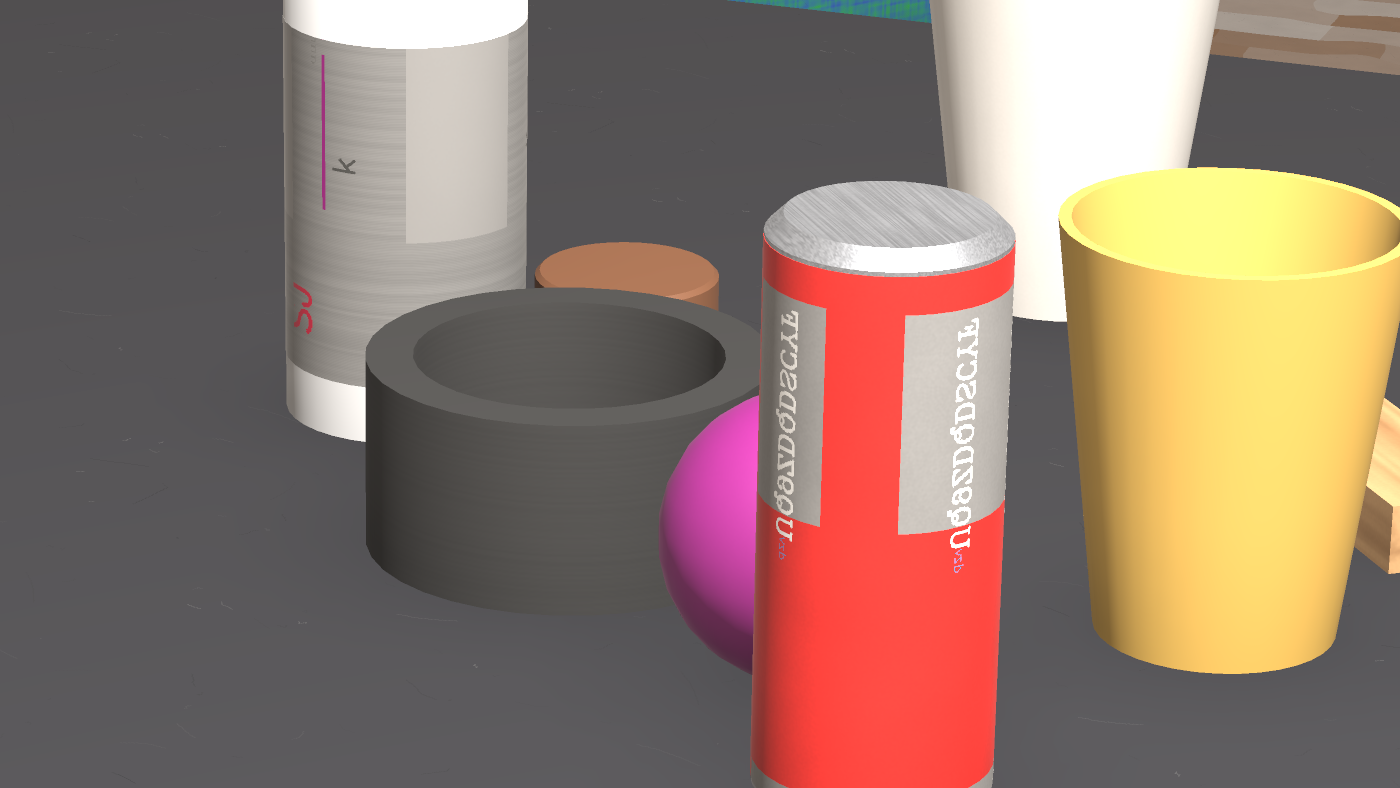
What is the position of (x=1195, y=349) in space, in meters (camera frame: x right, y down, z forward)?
(0.111, -0.010, 1.165)

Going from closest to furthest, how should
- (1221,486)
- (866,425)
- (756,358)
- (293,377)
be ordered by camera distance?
(866,425), (1221,486), (756,358), (293,377)

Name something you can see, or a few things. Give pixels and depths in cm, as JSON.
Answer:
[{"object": "cup", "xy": [1226, 405], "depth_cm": 116.9}]

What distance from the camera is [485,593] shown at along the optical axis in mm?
1228

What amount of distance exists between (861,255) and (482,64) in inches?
10.18

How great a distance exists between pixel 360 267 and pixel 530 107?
0.984 feet

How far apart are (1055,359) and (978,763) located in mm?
301

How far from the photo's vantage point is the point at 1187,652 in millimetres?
1200

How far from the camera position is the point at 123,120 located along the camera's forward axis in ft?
5.210

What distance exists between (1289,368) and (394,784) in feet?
0.728

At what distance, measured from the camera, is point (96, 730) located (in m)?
1.159

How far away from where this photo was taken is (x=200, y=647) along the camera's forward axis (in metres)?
1.204

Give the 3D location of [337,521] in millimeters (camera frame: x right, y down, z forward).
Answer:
(-90, 32, 1280)

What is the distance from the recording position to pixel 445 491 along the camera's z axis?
4.018 ft

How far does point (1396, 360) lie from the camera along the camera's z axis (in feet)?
4.611

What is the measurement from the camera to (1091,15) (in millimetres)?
1387

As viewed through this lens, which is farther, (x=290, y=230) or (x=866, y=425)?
(x=290, y=230)

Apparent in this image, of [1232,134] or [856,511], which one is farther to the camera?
[1232,134]
